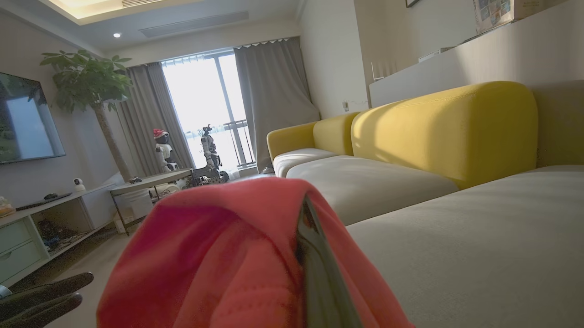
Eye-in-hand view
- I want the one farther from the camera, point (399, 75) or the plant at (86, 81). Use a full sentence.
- Checking point (399, 75) against the plant at (86, 81), the farther from the camera turns out to be the plant at (86, 81).
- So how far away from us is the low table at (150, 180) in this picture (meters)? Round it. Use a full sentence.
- In this image, the depth of the low table at (150, 180) is roughly 2.3 metres.
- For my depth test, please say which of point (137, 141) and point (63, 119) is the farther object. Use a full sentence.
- Comparing point (137, 141) with point (63, 119), the object at greater depth is point (137, 141).
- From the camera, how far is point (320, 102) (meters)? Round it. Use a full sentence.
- Along the camera's viewing axis, point (320, 102) is 3.5 metres out.
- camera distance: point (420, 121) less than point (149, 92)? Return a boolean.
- True
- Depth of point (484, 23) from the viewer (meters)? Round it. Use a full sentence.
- The distance from the camera to point (484, 23) is 1.0 metres.
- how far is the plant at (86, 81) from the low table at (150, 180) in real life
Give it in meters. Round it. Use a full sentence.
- Measured in 3D, the distance from the low table at (150, 180) to the plant at (86, 81) is 1.3 metres.
